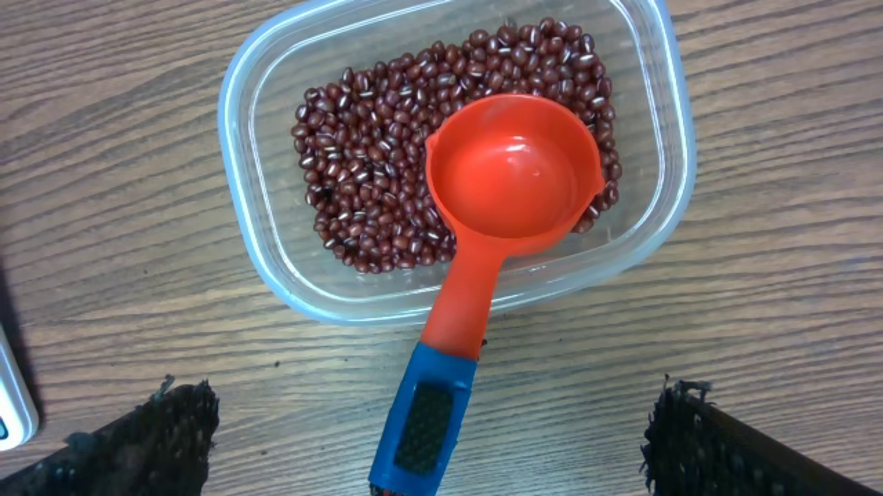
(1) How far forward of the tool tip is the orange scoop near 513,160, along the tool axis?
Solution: around 11.2 centimeters
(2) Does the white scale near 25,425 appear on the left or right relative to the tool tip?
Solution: left
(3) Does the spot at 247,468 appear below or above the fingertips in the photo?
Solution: below
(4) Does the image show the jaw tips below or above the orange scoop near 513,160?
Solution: below
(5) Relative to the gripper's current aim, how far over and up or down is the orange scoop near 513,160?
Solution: right by 3.1 centimeters / up by 2.6 centimeters
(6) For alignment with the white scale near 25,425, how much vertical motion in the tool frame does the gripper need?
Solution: down by 11.9 centimeters
